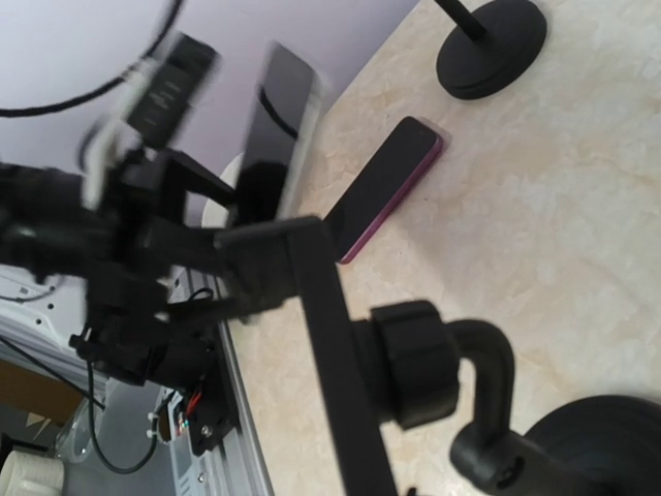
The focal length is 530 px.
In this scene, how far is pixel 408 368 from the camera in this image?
92 mm

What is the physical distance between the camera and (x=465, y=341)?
0.109 metres

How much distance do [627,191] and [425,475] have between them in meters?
0.220

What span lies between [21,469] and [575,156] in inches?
33.17

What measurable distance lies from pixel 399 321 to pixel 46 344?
755 mm

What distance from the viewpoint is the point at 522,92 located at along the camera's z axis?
40.6cm

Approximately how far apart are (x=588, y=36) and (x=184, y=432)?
55.0cm

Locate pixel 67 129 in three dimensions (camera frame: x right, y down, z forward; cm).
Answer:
(-31.7, -14.6, 60.1)

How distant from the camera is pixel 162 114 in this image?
0.776 feet

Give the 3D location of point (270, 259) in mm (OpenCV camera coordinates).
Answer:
(-11, 2, 108)

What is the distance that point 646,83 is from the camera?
12.52 inches

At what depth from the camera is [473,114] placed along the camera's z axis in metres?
0.439

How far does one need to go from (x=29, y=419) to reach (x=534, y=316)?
8.884 feet

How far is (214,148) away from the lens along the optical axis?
676 mm

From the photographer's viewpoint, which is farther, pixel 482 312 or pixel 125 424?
pixel 125 424

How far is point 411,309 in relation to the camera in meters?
0.101

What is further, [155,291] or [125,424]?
[125,424]

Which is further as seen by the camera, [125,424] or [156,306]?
[125,424]

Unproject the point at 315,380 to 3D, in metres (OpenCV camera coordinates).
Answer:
(-0.009, 0.112, 0.438)

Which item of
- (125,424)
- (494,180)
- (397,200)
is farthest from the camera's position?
(125,424)

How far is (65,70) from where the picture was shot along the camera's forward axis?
564 mm

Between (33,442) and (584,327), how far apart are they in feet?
8.564

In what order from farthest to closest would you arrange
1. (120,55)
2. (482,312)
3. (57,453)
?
(57,453) > (120,55) > (482,312)
